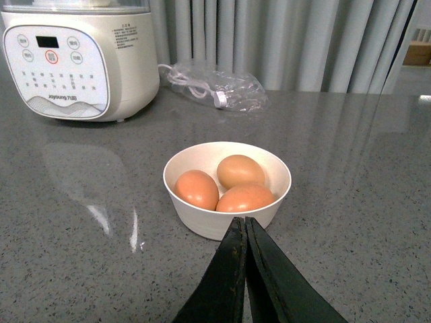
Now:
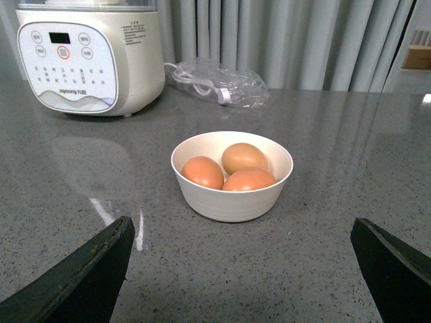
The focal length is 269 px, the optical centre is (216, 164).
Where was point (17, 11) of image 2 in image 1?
[2, 13]
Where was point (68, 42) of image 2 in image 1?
[56, 46]
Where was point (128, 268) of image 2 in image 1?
[118, 295]
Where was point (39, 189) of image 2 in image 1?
[26, 204]
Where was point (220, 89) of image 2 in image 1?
[216, 93]
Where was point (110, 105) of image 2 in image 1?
[101, 111]
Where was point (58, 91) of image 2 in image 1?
[48, 96]
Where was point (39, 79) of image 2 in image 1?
[27, 84]
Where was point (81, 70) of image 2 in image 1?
[70, 75]
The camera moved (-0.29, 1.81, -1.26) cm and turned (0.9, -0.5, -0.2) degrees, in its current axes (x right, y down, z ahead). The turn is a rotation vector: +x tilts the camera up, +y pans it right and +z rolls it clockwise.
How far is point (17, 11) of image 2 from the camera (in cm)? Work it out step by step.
In image 1: (2, 13)
Lens distortion: small
Corrected for the turn = (2, 13) rotated by (-0.9, 0.5, 0.2) degrees = (8, 19)
Shift in x = 8 - 17 = -9 px, too small to triangulate
Depth by eye: about 38.6 cm
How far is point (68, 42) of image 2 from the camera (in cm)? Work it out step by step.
In image 1: (56, 46)
Lens distortion: small
Corrected for the turn = (56, 46) rotated by (-0.9, 0.5, 0.2) degrees = (61, 51)
Shift in y = 51 - 42 = 9 px, too small to triangulate
Depth by eye: about 38.1 cm
